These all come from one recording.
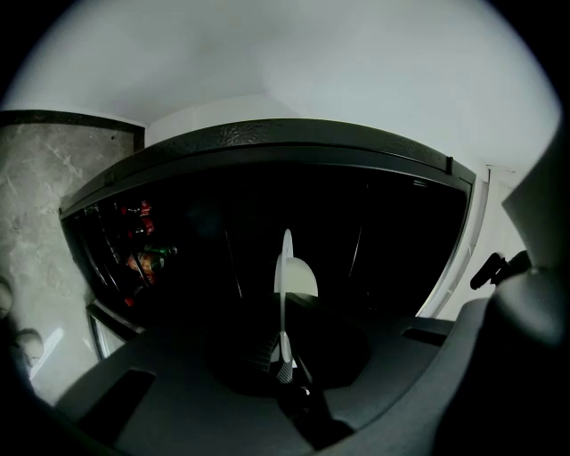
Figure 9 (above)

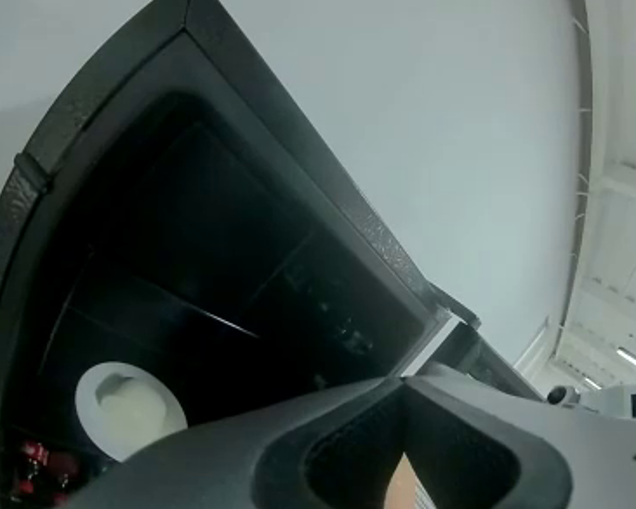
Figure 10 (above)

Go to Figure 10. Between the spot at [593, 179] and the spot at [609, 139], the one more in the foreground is the spot at [609, 139].
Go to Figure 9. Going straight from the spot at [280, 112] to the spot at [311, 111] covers 115 mm.
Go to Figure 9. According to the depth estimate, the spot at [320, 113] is 405 mm from the camera.
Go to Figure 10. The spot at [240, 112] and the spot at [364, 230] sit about 101 mm from each other.
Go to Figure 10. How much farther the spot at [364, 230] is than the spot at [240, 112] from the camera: 54 mm.
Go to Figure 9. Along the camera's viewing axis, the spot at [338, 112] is 402 mm out.
